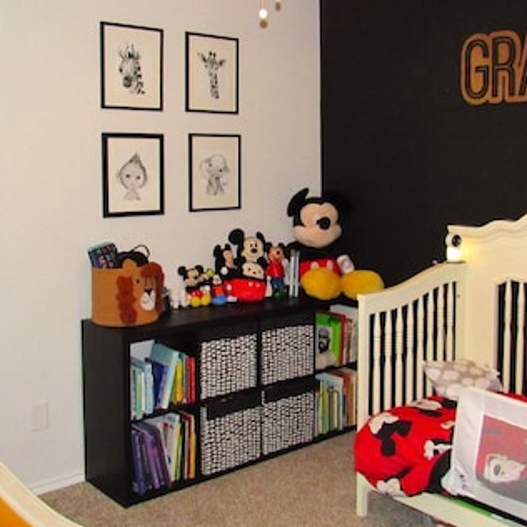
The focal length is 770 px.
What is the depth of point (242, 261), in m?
3.832
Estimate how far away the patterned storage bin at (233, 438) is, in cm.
350.7
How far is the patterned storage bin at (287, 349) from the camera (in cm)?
369.7
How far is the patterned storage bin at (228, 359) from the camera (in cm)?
349.0
